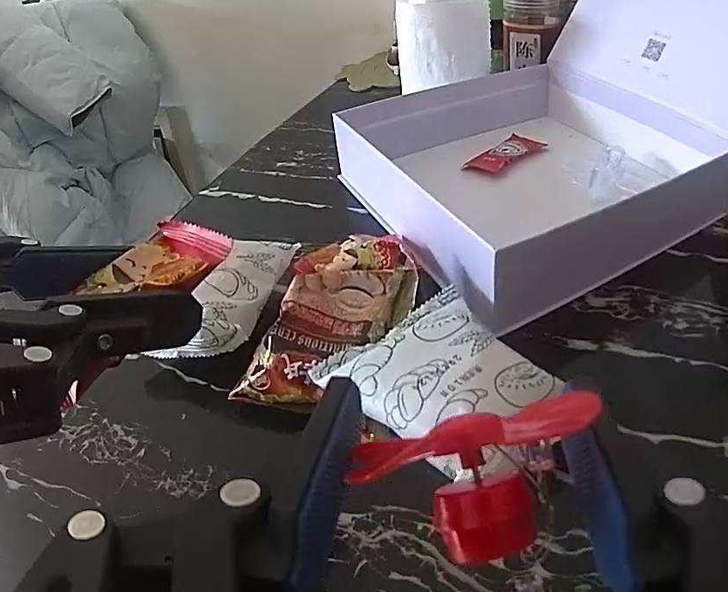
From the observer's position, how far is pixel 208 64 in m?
0.862

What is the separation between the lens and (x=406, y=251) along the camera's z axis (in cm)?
29.2

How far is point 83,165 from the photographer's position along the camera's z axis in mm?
802

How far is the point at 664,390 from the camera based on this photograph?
0.773 feet

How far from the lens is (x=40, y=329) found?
0.376 feet

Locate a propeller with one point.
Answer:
(480,483)

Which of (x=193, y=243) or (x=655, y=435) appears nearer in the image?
(x=193, y=243)

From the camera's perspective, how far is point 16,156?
2.181 feet

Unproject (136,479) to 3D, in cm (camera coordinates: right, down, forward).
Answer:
(-11.9, 9.3, 24.6)

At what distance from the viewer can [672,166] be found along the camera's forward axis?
364 mm

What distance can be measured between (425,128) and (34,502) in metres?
0.405

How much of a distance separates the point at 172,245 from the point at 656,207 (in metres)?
0.264

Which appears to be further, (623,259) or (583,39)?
(583,39)

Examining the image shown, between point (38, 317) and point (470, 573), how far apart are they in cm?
17.5

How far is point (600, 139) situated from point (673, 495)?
42.8cm

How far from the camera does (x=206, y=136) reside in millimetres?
973

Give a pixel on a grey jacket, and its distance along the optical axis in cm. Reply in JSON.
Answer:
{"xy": [28, 108], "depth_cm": 68.8}

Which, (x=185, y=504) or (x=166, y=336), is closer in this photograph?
(x=166, y=336)

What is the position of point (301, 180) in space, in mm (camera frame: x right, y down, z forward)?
(-56, -98, 454)
